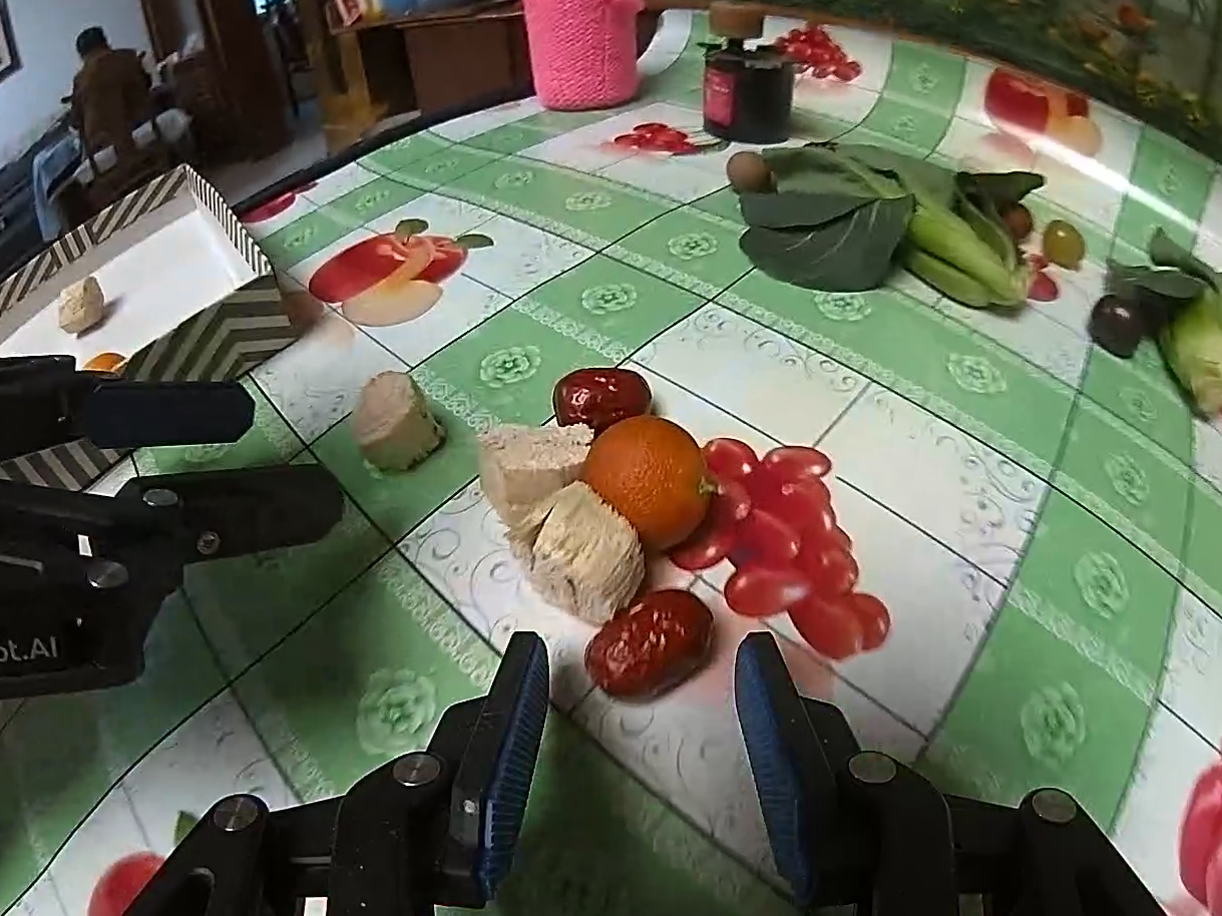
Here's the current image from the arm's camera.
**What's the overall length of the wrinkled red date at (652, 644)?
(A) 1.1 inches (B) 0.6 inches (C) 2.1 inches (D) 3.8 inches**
A

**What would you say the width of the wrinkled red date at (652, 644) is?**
0.8 inches.

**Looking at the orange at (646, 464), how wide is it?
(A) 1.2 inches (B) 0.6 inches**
A

